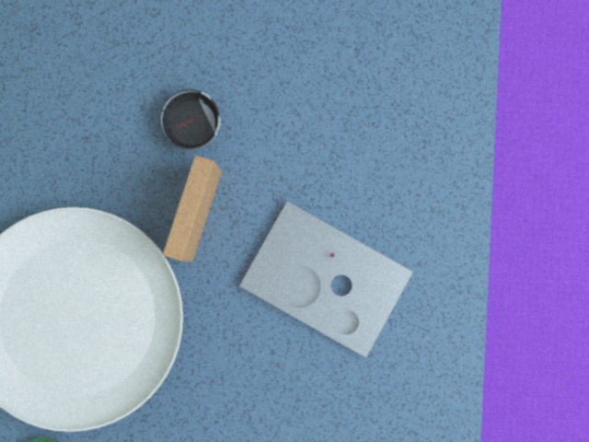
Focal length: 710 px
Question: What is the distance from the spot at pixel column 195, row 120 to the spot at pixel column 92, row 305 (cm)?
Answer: 21.1

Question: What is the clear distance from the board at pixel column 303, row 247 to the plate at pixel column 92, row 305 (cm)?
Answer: 5.8

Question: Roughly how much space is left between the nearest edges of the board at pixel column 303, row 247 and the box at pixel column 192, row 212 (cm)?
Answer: 5.3

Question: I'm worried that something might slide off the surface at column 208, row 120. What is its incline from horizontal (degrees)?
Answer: 0

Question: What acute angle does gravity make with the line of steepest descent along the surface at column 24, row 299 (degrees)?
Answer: 90

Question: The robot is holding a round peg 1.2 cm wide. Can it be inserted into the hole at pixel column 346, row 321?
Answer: yes

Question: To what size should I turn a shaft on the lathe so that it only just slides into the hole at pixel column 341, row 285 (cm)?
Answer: 2.1

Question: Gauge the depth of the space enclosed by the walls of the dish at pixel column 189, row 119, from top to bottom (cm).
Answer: 1.9

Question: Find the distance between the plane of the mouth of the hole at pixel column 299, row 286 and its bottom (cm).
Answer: 0.5

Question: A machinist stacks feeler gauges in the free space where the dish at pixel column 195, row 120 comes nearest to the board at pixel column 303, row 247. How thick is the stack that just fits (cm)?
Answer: 9.5

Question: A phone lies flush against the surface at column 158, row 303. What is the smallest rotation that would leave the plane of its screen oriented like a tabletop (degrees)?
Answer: 21

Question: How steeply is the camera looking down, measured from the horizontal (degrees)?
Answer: 87

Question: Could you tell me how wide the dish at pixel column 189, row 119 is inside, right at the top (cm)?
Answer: 5.7

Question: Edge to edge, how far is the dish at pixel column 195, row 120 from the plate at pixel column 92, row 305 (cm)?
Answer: 8.7

